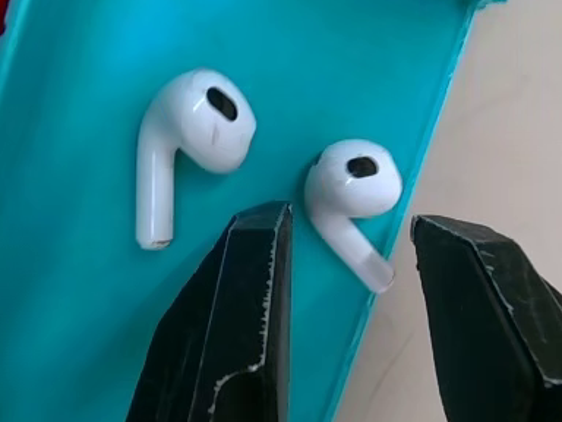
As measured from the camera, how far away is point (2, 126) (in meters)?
0.076

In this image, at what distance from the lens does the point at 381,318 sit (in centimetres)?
12.1

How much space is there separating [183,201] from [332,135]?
0.102 feet

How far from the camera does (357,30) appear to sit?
0.110 metres

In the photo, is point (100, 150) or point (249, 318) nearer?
point (249, 318)

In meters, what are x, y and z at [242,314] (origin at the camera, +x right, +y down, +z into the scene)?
(-0.004, 0.012, 0.068)

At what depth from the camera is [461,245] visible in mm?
80

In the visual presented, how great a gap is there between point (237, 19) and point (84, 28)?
0.026 m

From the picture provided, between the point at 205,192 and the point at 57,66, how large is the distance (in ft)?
0.106

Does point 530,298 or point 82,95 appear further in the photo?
point 82,95

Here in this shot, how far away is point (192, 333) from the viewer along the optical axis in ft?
0.221

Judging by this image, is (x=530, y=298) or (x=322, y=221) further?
(x=322, y=221)

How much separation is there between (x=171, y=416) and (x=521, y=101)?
10.3 cm

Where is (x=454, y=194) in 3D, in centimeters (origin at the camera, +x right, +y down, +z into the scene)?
(3.8, -0.4, 12.4)

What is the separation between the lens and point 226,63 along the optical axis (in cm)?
10.4

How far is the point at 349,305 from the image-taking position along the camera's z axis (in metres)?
0.118

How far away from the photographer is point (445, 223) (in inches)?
3.55

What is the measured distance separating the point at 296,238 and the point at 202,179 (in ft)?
0.071

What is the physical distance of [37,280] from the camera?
100 millimetres

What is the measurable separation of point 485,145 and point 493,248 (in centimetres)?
5.4

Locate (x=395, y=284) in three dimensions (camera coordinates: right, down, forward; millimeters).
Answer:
(24, 16, 121)
